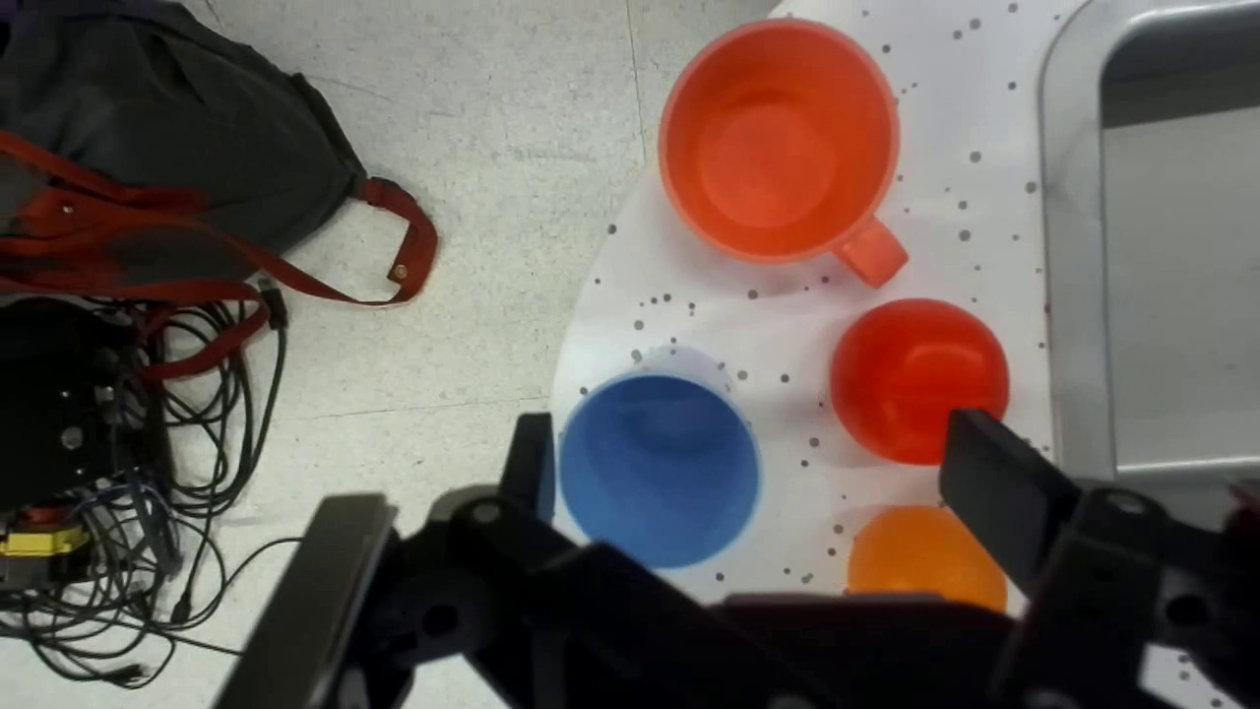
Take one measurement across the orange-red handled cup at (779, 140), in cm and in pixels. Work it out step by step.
Real size ≈ 5.7 cm
Edge pixels: (659, 140), (898, 140)
Apparent size = 898 - 659 = 239 px
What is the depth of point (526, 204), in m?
0.786
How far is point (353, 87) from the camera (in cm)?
79.0
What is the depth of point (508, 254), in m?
0.796
